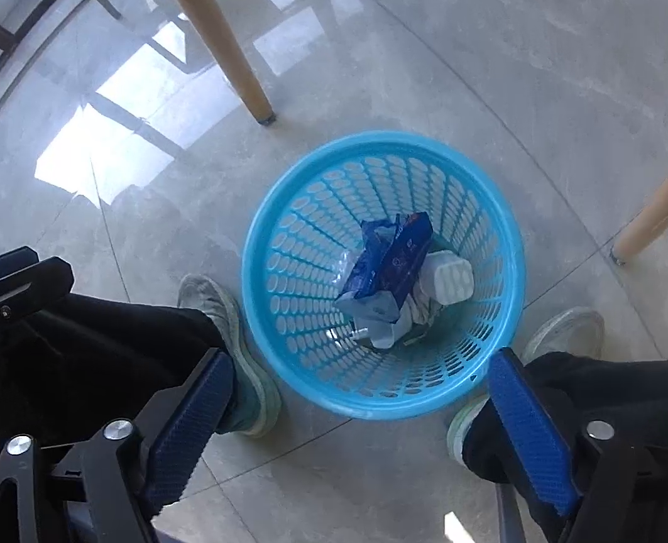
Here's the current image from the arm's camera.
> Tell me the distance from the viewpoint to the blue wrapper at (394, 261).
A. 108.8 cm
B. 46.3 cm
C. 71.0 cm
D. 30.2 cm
B
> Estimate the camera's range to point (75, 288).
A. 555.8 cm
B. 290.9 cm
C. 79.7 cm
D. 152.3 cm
C
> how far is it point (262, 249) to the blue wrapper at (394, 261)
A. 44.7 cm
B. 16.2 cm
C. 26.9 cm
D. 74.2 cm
B
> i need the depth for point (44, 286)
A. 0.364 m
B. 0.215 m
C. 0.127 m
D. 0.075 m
C
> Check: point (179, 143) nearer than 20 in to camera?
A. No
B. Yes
A
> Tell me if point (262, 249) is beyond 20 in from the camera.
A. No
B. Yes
A
